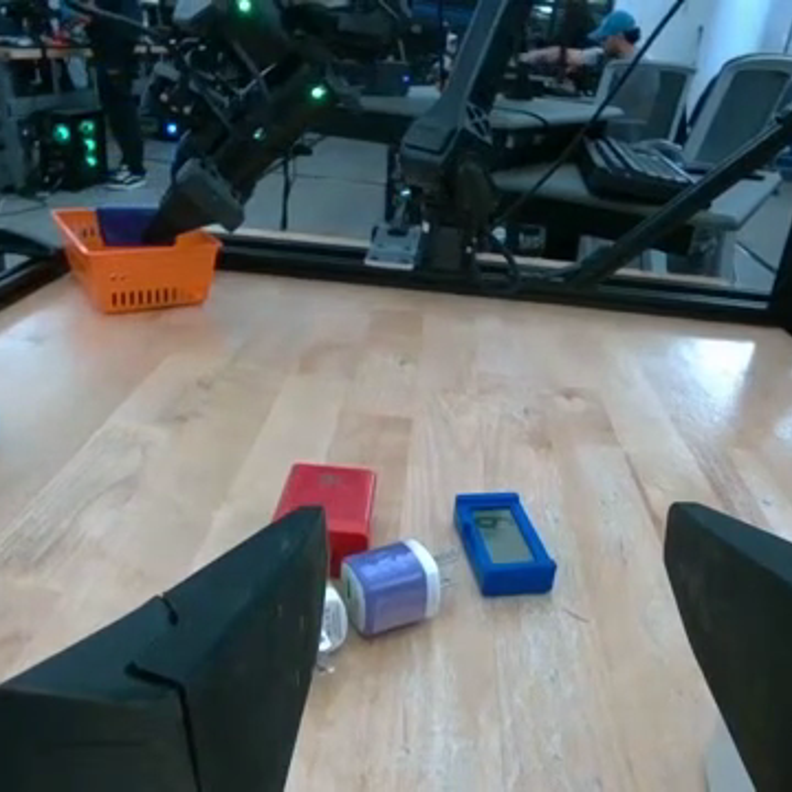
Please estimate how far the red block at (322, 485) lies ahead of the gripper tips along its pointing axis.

0.225 m.

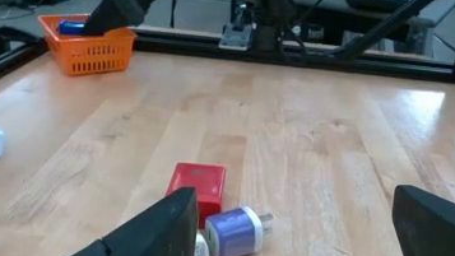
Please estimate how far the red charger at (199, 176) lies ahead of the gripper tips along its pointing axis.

0.215 m.

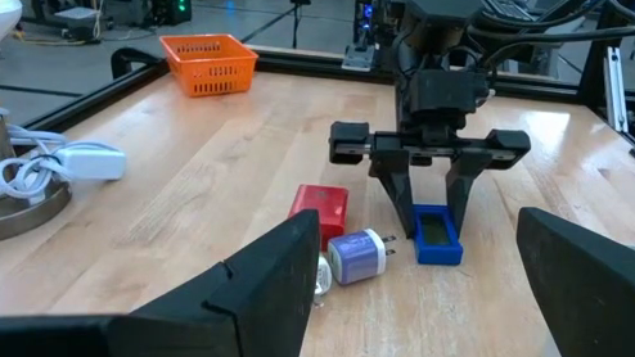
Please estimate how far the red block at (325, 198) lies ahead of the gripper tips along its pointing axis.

0.224 m.

